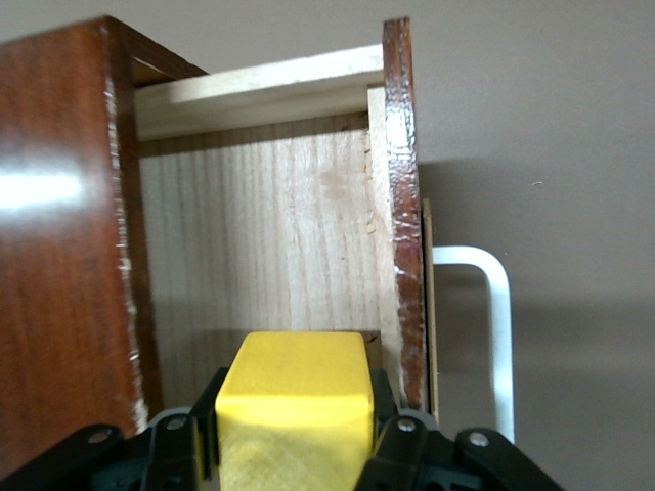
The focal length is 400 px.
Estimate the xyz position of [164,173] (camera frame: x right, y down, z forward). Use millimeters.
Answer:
(-96, -43, 228)

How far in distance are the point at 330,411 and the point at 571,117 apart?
0.911 feet

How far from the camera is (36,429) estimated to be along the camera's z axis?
0.520 feet

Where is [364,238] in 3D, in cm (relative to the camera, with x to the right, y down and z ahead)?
(1.7, -0.4, 19.9)

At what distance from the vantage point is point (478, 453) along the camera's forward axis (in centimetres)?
10.1

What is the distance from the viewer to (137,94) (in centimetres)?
17.2

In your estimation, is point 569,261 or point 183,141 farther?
point 569,261

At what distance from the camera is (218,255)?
0.731 ft

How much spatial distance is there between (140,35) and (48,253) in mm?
92

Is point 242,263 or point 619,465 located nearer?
point 242,263

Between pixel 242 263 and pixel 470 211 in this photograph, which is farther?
pixel 470 211

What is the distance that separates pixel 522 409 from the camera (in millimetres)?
306

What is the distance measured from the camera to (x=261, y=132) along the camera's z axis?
0.685 ft

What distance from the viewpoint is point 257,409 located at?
0.416ft

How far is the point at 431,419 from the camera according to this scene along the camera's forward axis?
11.8 cm

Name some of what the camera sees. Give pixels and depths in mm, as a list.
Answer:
- pale tray floor (267, 246): 214 mm
- yellow block (295, 409): 127 mm

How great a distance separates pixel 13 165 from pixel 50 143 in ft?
0.066

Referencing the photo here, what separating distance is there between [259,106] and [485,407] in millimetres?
281
